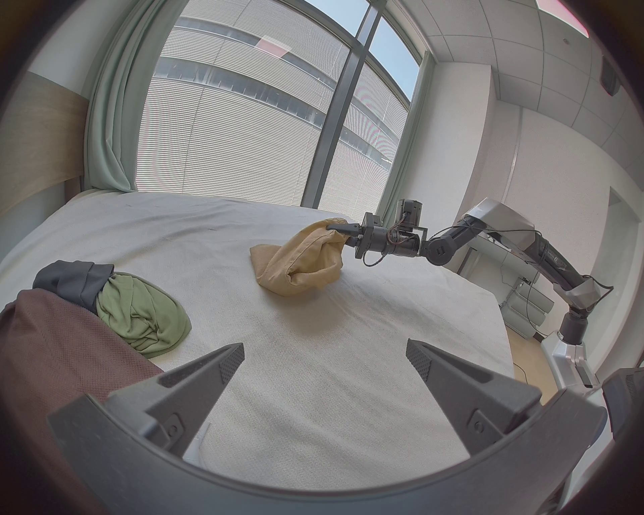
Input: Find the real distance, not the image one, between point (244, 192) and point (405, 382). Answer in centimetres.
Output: 132.3 cm.
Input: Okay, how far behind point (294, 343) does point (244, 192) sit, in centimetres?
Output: 90.9 cm.
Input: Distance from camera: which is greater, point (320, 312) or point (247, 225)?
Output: Point (247, 225).
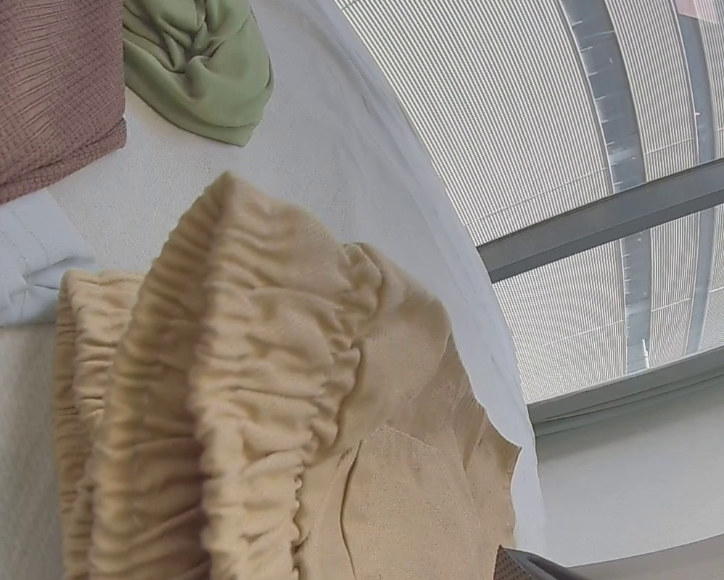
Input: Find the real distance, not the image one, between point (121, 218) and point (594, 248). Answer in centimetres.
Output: 162.8 cm.
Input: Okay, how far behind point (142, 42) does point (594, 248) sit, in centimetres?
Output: 127.3 cm.
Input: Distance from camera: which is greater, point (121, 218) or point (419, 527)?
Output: Point (419, 527).
